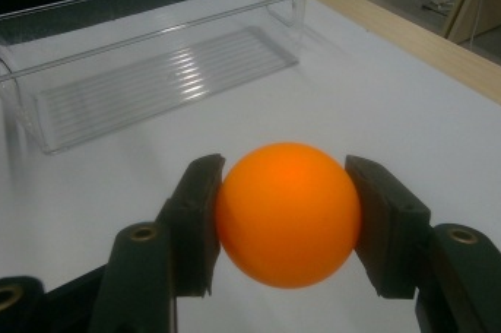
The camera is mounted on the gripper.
Question: How wide is the orange ball, for grasping purposes?
[1] 56 millimeters
[2] 36 millimeters
Answer: [2] 36 millimeters

